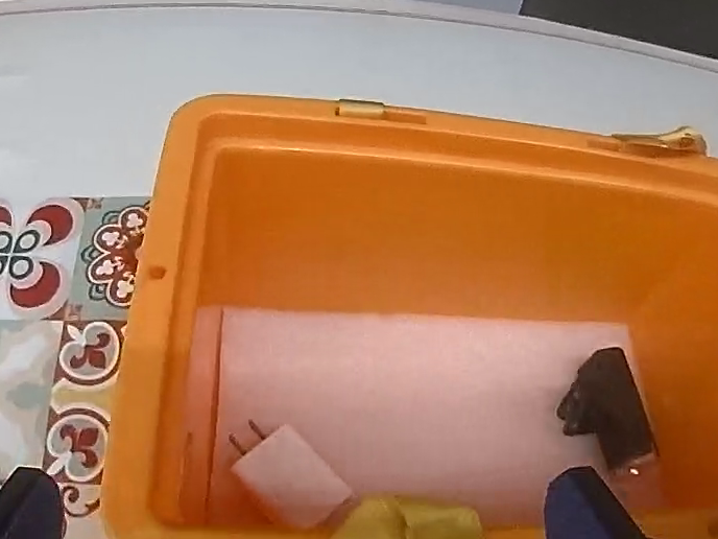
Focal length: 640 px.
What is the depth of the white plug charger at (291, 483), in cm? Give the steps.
Real size ~ 3.5 cm
Edge pixels: (265, 508), (321, 456)
Size in pixels = sqrt((321 - 265)**2 + (508 - 456)**2) = 76 px
Distance from the camera = focal length * real size / size in pixels = 640 * 3.5 / 76 = 29.5 cm
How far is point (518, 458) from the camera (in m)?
0.328
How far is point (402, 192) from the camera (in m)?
0.288
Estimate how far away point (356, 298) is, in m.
0.354
